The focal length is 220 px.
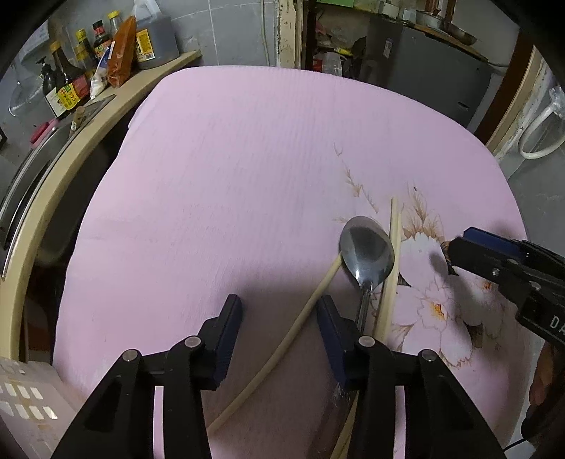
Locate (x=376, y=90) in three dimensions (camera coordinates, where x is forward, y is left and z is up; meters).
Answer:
(0.201, -0.123, 0.195)

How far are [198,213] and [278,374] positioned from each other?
0.118m

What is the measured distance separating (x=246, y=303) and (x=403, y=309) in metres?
0.099

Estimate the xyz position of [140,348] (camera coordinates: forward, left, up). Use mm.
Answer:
(108, 90, -66)

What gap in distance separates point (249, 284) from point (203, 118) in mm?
163

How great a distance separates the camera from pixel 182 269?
13.1 cm

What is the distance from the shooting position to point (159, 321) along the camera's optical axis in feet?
0.382

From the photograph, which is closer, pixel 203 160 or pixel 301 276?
pixel 301 276

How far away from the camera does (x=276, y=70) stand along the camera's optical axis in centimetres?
19.3

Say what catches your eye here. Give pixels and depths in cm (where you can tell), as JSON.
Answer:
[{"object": "pink flowered cloth", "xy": [230, 177], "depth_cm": 15.9}, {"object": "white perforated basket", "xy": [25, 406]}, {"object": "beige counter", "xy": [117, 102]}, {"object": "grey cabinet", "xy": [424, 60]}, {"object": "metal spoon", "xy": [367, 247], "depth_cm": 12.8}, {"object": "single chopstick", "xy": [300, 318], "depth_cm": 11.9}]

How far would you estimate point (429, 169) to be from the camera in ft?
0.556

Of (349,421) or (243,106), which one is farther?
(243,106)

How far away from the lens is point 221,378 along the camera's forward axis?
2.86 inches

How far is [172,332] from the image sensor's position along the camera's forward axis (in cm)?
11.4

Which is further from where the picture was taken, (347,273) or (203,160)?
(203,160)

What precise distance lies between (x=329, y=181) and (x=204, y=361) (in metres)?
0.146

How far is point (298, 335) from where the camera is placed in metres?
0.115

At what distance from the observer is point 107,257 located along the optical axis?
0.133 meters
